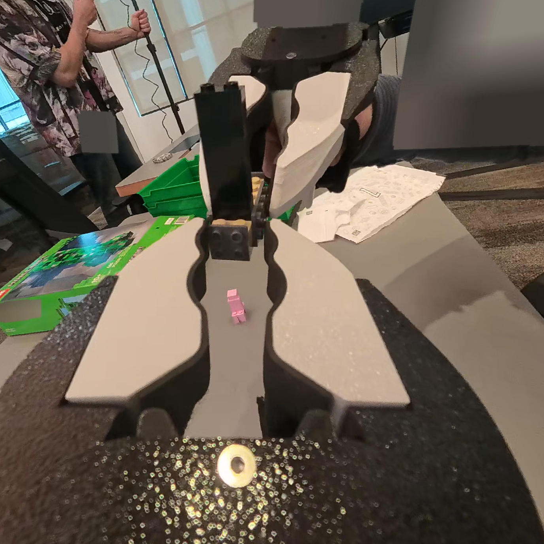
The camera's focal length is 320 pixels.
- Where along the depth axis is the spot at (x=17, y=415), counting from the camera in cm? No need to be exact.
- ~6 cm
- What distance is the spot at (x=491, y=181) from the camera at in cm? No need to be exact.
- ~187 cm
- The spot at (x=190, y=281) or the spot at (x=363, y=397): which one is nearer the camera?
- the spot at (x=363, y=397)
- I'd like to know the distance between the spot at (x=491, y=181) and the spot at (x=17, y=415). [cm] No need to be exact.
- ~227 cm
- Say the depth of the spot at (x=267, y=165). [cm] No need to be exact.
- ~22 cm
